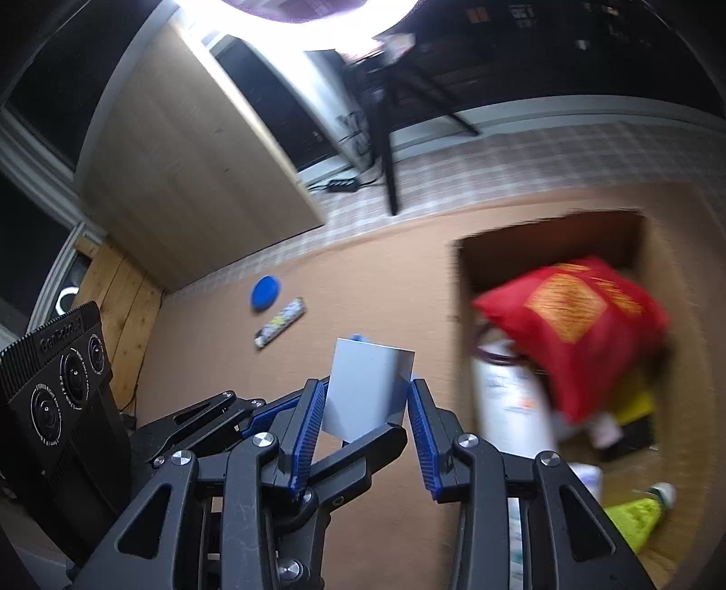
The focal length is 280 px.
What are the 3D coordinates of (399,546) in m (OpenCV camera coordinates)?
(0.028, 0.186, 0.167)

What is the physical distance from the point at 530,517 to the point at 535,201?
0.284m

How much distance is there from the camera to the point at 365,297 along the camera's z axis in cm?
29.3

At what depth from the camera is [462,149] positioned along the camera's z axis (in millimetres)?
327

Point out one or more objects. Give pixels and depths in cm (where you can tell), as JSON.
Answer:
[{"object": "bag", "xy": [576, 327], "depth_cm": 12.0}, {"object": "adapter", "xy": [370, 386], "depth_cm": 11.8}, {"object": "green packet", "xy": [635, 518]}, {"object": "box", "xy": [462, 272], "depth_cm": 19.4}, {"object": "white canister", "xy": [507, 400], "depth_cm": 15.6}]

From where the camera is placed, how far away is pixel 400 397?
116 mm

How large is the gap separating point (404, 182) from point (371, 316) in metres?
0.203

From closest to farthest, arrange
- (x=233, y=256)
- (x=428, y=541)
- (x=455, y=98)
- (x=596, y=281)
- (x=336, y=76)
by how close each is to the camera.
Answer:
(x=596, y=281) < (x=428, y=541) < (x=336, y=76) < (x=455, y=98) < (x=233, y=256)

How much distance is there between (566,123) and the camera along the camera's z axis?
253 millimetres

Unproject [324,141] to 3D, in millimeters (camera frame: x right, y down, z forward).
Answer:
(-69, -300, 416)

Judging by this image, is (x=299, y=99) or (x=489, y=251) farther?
(x=299, y=99)

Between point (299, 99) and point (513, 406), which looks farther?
point (299, 99)

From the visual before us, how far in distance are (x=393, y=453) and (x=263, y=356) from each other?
0.882 feet

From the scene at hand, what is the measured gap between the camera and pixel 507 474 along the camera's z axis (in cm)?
6.5

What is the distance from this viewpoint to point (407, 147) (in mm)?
383

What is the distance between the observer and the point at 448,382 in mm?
212

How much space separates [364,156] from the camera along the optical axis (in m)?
0.380

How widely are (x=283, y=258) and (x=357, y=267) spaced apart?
15.1 centimetres
